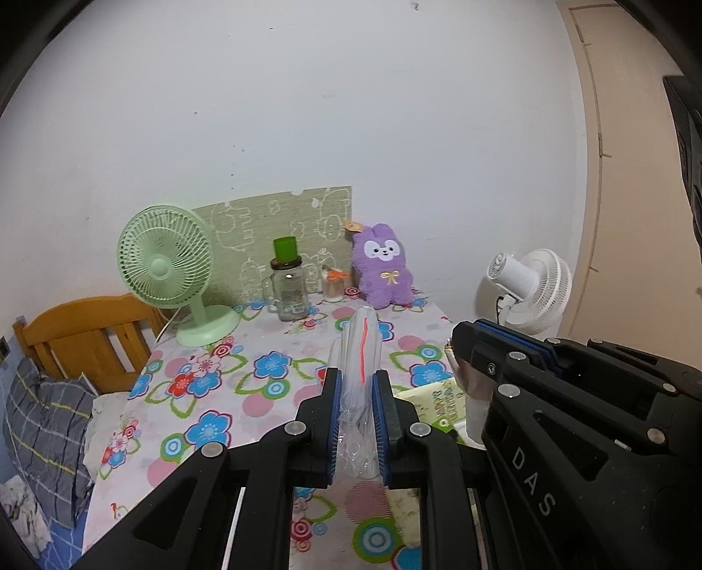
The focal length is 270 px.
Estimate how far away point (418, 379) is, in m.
0.427
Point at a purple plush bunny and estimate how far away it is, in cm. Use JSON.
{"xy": [384, 272], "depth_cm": 63.1}
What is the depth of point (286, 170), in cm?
58.9
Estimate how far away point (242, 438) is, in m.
0.331
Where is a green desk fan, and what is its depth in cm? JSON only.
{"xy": [168, 268], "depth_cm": 40.8}
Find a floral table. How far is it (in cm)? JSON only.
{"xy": [263, 373], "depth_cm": 45.9}
